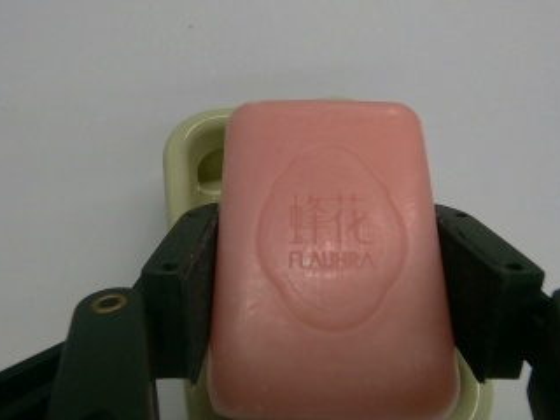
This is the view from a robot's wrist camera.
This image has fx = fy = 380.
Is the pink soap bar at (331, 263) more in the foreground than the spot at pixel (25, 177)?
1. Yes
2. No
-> 1
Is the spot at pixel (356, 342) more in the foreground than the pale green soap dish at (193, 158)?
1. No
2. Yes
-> 2
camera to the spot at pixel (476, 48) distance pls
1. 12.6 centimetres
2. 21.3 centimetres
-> 2
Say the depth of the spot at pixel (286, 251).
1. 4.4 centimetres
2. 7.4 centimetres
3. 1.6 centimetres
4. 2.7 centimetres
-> 2
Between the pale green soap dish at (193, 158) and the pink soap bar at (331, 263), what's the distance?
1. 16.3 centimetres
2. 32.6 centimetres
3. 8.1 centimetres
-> 3
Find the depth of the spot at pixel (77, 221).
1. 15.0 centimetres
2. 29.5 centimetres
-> 1
